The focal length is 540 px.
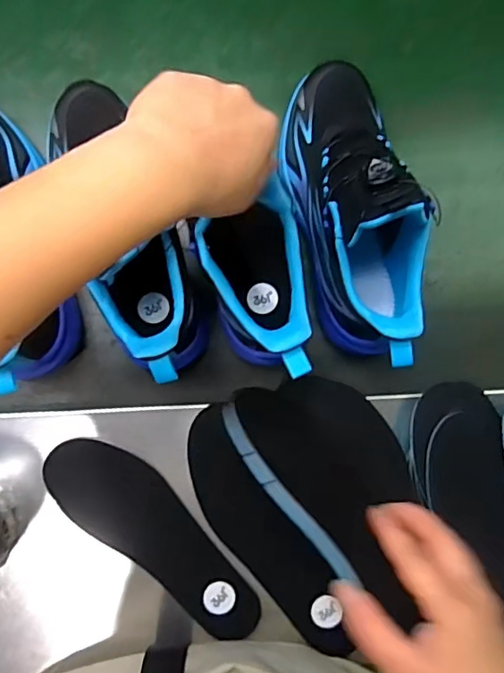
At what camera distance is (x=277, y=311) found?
1.546ft

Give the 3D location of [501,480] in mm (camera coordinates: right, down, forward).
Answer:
(209, 120, 450)

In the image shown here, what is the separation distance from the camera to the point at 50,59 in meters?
0.499

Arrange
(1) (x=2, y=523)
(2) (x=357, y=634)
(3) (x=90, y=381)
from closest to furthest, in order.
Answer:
1. (2) (x=357, y=634)
2. (1) (x=2, y=523)
3. (3) (x=90, y=381)

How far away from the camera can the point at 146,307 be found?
46.3 centimetres

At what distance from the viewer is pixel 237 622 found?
1.524 ft

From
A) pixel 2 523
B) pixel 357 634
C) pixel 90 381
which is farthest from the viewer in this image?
pixel 90 381

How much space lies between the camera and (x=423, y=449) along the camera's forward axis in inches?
17.86

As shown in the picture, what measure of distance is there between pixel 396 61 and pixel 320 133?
0.428 ft

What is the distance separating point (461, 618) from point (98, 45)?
53.4 cm

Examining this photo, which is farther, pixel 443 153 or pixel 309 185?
pixel 443 153

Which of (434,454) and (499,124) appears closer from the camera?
(434,454)

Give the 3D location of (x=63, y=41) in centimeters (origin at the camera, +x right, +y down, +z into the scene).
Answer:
(-17.4, -27.3, 49.9)

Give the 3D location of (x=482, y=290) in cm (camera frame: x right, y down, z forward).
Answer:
(22.2, -4.4, 51.9)

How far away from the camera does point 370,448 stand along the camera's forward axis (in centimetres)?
42.1

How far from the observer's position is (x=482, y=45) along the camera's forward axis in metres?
0.509

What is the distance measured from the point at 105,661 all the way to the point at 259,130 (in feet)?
1.413

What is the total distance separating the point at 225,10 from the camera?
50.9cm

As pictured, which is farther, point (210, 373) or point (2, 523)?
point (210, 373)

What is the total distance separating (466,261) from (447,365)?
0.340ft

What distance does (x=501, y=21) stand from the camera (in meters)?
0.506

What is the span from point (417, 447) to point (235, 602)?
20.6 cm

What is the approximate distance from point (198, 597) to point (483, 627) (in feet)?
0.850
